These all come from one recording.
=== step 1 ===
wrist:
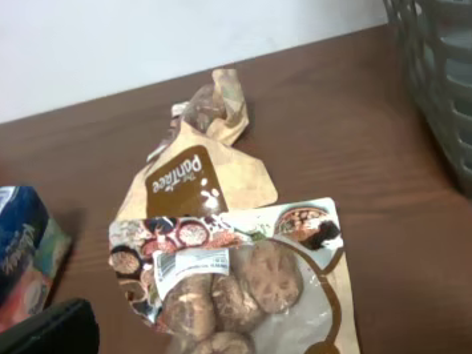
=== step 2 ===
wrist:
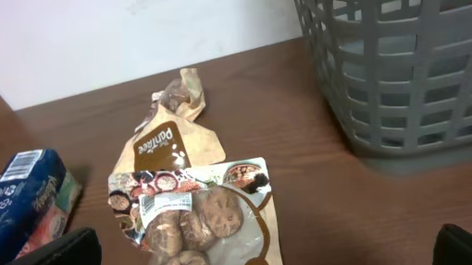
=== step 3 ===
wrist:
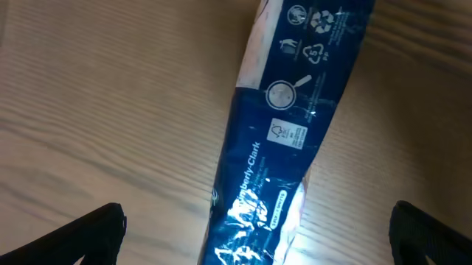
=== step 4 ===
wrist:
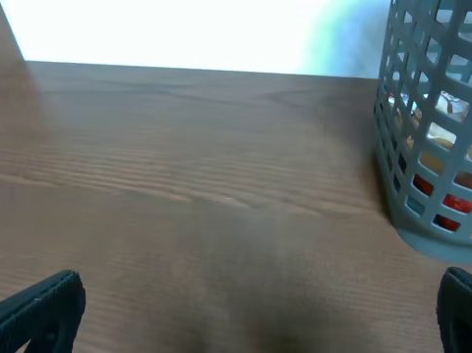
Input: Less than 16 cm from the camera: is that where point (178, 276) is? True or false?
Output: false
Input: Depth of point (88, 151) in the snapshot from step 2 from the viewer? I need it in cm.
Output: roughly 47.1 cm
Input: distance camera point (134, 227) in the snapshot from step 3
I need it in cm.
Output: roughly 25.2 cm
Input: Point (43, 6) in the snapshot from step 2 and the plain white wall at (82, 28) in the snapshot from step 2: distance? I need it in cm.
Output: roughly 7.2 cm
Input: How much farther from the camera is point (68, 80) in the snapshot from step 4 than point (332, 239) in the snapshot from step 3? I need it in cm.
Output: 36.4 cm
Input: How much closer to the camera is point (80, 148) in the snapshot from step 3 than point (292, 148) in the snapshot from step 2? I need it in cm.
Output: 10.5 cm
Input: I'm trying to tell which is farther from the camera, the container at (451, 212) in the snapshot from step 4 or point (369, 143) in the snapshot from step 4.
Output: point (369, 143) in the snapshot from step 4
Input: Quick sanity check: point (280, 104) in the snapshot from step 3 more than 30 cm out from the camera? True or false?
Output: false
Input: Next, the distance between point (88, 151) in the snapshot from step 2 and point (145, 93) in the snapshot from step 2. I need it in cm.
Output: roughly 16.2 cm
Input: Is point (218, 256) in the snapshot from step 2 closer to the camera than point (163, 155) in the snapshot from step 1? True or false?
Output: true
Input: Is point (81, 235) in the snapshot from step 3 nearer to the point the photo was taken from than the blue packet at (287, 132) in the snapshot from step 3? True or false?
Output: true
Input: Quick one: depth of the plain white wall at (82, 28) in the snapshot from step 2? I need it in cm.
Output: roughly 59.2 cm
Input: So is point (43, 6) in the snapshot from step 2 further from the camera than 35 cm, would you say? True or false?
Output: true
